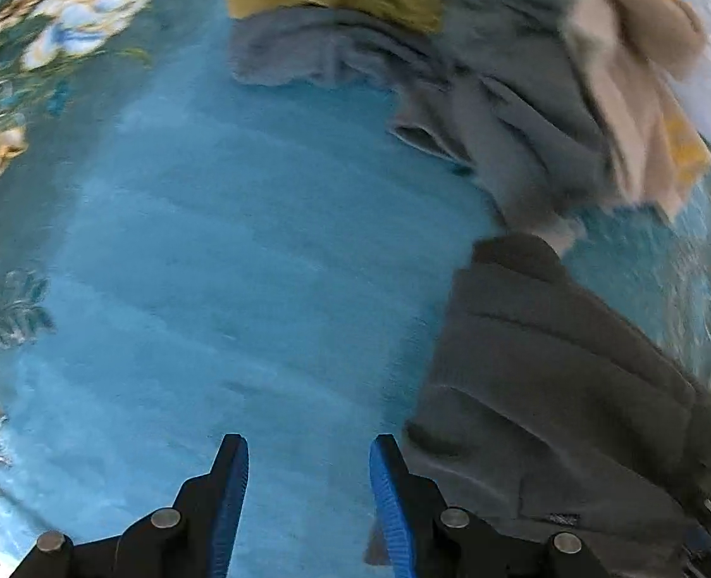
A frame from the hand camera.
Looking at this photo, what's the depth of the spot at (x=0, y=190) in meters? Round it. about 0.23 m
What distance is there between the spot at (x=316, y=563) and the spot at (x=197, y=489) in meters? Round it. about 0.19 m
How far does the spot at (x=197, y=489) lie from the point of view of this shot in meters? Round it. about 0.08 m
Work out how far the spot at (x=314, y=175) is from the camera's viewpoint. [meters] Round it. about 0.25 m
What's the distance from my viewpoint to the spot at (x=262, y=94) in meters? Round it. about 0.26 m
